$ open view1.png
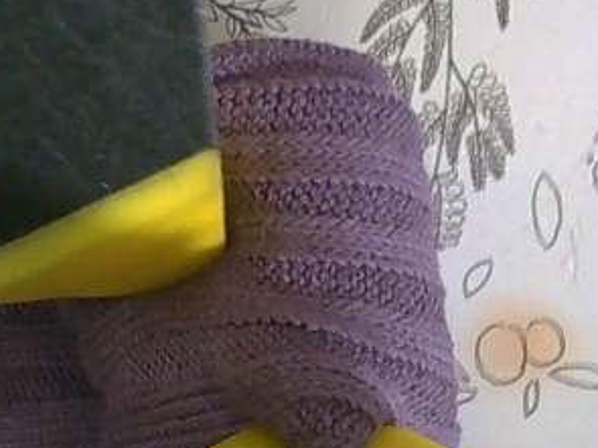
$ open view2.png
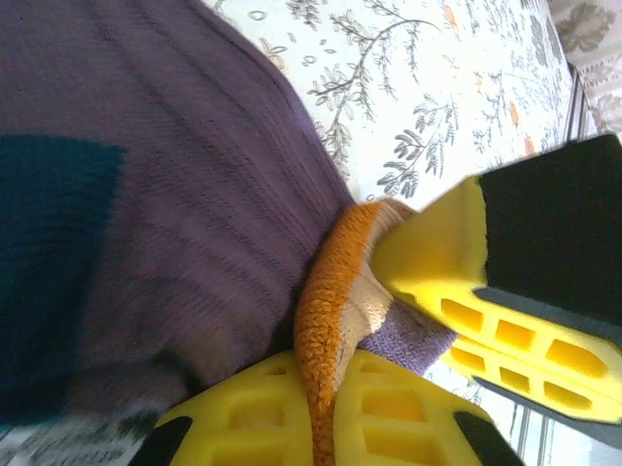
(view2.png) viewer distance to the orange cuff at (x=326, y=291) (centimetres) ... 9.0
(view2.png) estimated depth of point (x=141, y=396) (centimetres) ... 7.6
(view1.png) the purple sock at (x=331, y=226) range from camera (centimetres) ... 10.0
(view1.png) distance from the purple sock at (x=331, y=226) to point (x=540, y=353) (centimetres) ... 4.3
